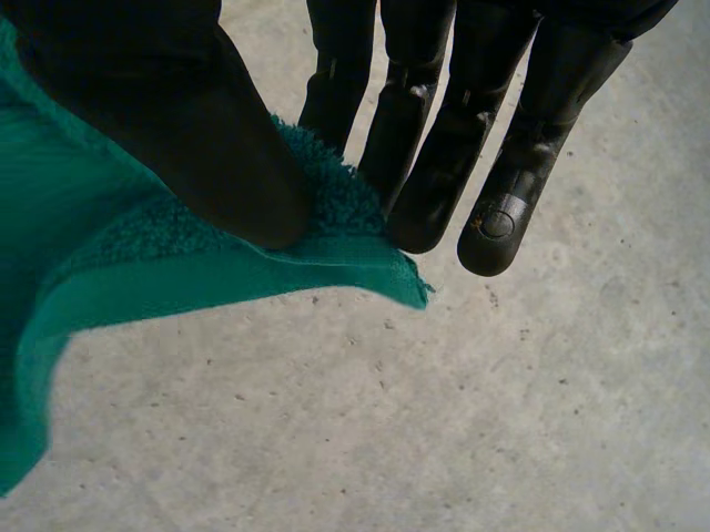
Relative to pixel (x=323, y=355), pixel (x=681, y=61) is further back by 0.28 metres.
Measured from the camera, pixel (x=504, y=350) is 0.66 metres away.
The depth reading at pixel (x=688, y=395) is 0.77 metres.
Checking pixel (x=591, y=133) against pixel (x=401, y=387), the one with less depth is pixel (x=401, y=387).
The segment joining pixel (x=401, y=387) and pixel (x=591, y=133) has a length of 0.56 metres.
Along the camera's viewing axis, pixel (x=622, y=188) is 0.77 metres out.
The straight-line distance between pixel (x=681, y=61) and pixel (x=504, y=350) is 0.70 metres.
